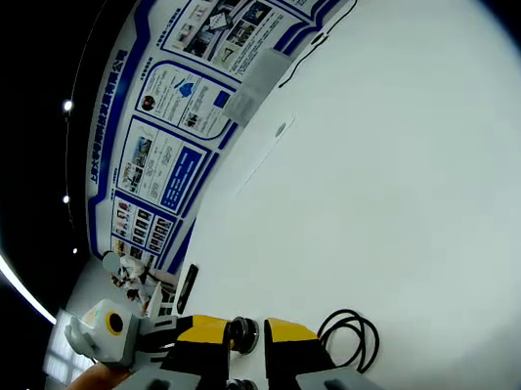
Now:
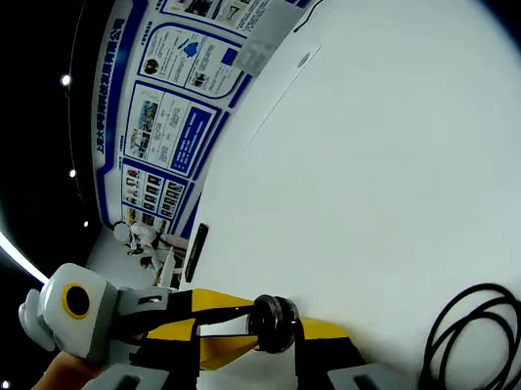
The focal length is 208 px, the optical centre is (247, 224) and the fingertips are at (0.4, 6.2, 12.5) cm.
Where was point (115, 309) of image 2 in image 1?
[138, 330]
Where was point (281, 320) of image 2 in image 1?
[247, 332]
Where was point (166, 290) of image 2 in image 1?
[173, 316]
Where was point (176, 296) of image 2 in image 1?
[182, 320]
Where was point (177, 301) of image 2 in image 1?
[182, 323]
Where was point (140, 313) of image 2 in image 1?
[157, 332]
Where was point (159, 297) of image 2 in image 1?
[170, 321]
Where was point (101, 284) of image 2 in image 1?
[128, 312]
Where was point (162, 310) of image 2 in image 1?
[173, 329]
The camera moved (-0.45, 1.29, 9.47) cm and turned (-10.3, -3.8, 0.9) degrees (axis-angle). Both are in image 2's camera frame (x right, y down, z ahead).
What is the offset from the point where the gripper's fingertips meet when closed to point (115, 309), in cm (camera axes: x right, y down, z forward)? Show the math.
Same point in image 1: (138, 330)
Lens distortion: noticeable, but triangulation still works here
With the camera's turn undone = (138, 330) rotated by (10.3, 3.8, -0.9) degrees = (163, 285)
Shift in x = 163 - 115 = 48 px
Pixels from centre = 163 - 247 = -84 px
Depth = (focal length * move right - pixels from centre * move ahead) / shift = (208 * (-0.45) - (-84) * 9.47) / 48 = (-93.6 - (-795.48)) / 48 = 701.88 / 48 = 14.6 cm
Right of the camera: about -11.7 cm
Down from the camera: about 7.6 cm
Offset = (right, down, depth) - fingertips = (-11.7, 7.6, 14.6) - (0.4, 6.2, 12.5) = (-12.1, 1.4, 2.1) cm
Would closing now pinch that exact spot? no
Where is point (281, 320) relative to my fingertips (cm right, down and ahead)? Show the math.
Same point in image 1: (247, 332)
Lens distortion: too large to triangulate
Depth: about 12.0 cm
Right of the camera: about 2.2 cm
Down from the camera: about 6.1 cm
Offset = (right, down, depth) - fingertips = (2.2, 6.1, 12.0) - (0.4, 6.2, 12.5) = (1.8, -0.1, -0.5) cm
Would closing now pinch that exact spot? yes
